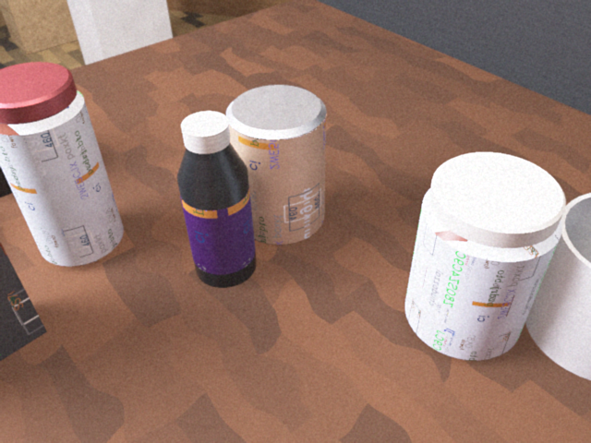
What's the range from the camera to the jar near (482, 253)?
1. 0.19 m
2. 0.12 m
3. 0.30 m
3

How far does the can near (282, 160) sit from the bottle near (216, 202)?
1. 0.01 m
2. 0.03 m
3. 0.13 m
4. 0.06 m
4

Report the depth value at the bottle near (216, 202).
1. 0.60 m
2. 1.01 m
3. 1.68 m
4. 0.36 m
4

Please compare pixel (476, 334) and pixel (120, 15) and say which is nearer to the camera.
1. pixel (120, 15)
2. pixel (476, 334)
2

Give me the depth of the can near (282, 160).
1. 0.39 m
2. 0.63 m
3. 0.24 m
1

